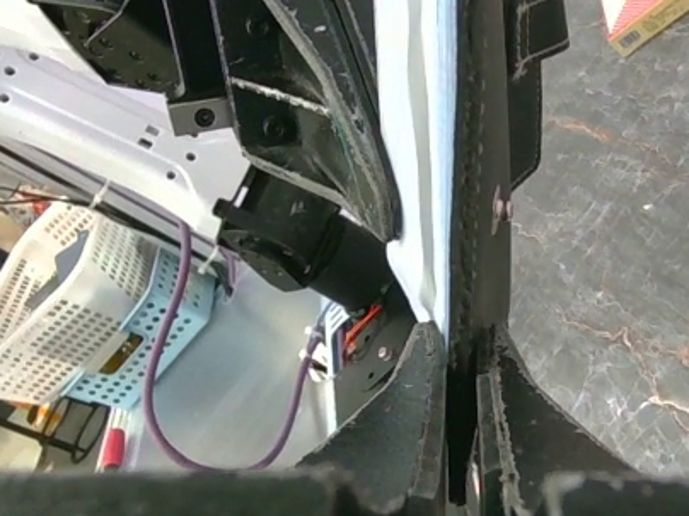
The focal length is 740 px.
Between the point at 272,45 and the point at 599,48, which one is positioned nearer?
the point at 272,45

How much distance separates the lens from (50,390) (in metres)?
0.94

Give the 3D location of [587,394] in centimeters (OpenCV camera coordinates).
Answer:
(12.9, 7.3, 37.5)

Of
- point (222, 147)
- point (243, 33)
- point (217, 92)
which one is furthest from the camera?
point (222, 147)

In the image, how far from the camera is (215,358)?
2.806 feet

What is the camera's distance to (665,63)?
0.46m

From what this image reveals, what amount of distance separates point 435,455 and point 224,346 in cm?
77.8

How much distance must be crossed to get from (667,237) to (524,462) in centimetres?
34.2

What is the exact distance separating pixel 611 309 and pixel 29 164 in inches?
26.28

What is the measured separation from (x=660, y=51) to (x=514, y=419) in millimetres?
449

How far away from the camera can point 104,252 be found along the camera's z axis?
875 mm

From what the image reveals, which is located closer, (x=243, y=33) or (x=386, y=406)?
(x=386, y=406)

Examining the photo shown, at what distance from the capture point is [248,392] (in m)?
0.73

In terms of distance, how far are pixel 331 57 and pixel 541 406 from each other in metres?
0.11

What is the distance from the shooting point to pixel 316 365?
25.14 inches

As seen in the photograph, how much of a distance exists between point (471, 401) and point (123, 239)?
83.5cm

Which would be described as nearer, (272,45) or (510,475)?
(510,475)

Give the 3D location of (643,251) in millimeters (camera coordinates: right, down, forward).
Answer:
(167, -4, 390)

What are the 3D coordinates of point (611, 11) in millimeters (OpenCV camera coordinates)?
(192, -179, 505)

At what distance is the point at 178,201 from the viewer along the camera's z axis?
52.8 cm

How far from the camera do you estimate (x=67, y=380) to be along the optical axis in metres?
0.94

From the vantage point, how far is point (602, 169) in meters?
0.46

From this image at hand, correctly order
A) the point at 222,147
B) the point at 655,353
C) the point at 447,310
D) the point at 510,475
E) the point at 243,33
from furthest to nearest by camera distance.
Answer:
the point at 222,147 > the point at 655,353 > the point at 243,33 > the point at 447,310 > the point at 510,475
